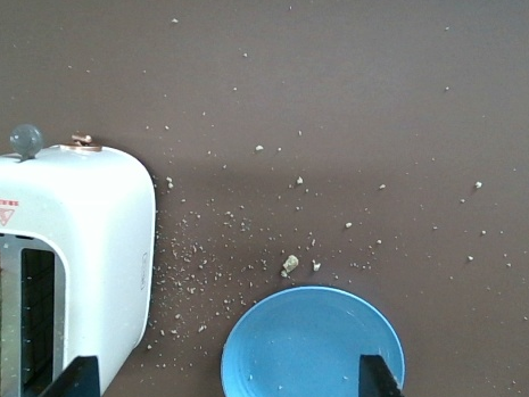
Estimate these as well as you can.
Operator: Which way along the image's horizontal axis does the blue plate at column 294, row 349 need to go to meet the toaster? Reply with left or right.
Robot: left
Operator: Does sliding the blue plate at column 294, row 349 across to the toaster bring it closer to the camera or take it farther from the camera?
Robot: closer
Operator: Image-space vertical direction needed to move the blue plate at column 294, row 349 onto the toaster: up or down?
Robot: up
